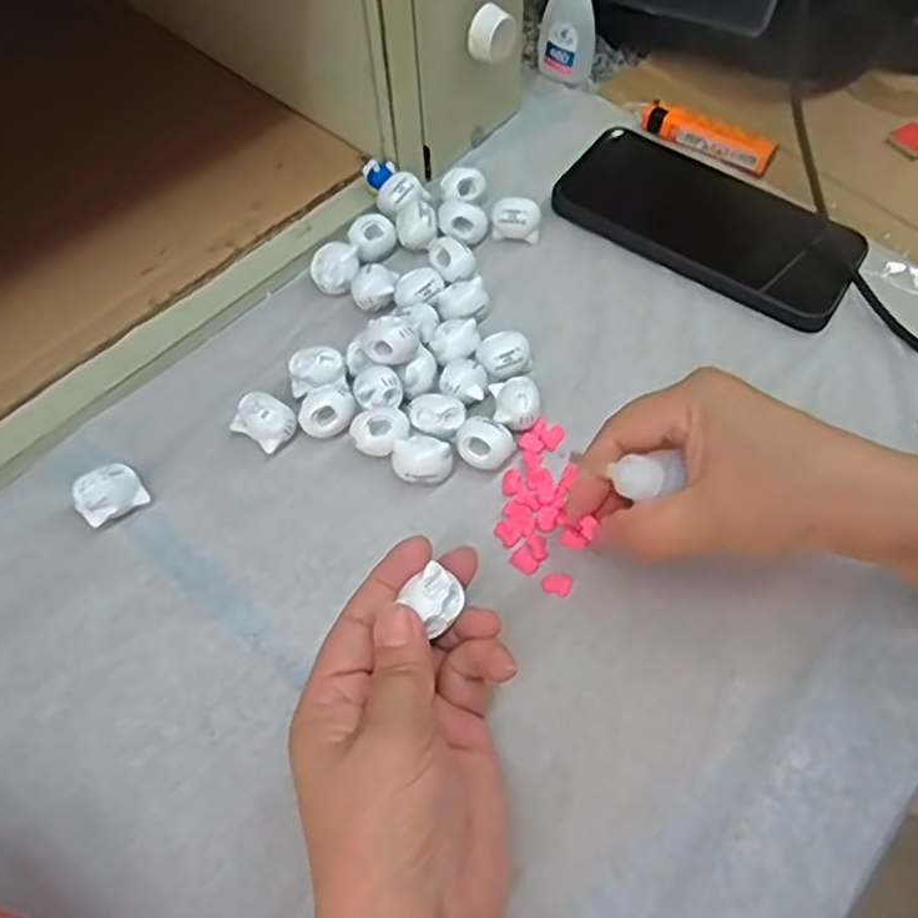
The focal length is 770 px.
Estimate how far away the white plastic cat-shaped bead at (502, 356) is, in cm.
37.1
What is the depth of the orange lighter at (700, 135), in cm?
46.0
